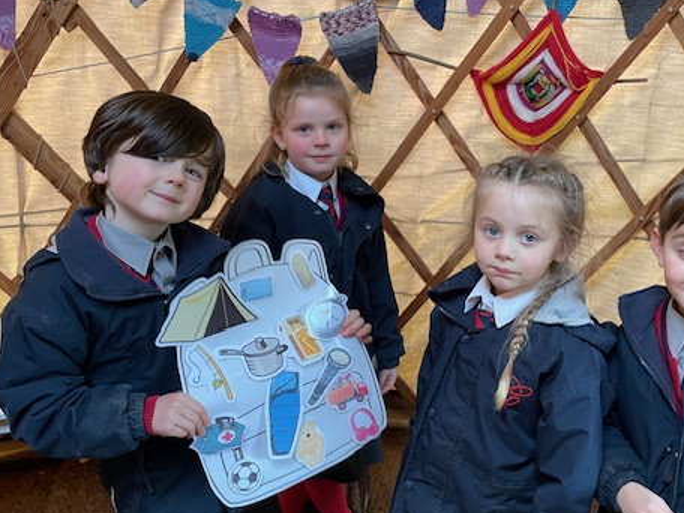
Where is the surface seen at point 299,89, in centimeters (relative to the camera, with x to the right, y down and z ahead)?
(-7, -29, 117)

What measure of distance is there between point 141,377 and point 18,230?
103 cm

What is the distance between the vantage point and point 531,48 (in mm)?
1354

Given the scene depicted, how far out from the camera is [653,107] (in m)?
1.40

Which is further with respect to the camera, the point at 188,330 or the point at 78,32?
the point at 78,32

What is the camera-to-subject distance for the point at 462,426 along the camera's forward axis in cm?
86

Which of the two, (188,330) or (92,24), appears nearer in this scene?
(188,330)

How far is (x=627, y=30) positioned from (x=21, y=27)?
1289mm

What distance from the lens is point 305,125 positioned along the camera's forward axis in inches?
45.7

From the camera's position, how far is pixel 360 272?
1270mm

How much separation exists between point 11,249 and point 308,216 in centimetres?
98

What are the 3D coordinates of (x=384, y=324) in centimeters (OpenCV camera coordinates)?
(8, 13, 131)

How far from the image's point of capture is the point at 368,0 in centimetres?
140

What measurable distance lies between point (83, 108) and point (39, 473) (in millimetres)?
899

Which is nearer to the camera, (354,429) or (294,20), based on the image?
(354,429)

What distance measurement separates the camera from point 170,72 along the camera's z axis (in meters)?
1.59

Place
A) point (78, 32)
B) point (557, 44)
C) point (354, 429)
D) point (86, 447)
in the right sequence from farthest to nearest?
point (78, 32) → point (557, 44) → point (354, 429) → point (86, 447)

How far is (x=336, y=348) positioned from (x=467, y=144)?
2.46 feet

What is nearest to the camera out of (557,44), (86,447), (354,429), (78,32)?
(86,447)

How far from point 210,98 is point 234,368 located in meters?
0.90

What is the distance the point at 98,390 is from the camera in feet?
2.75

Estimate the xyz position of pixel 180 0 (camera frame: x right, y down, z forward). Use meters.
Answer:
(-0.35, -0.56, 1.53)

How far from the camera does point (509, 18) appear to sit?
4.52 feet
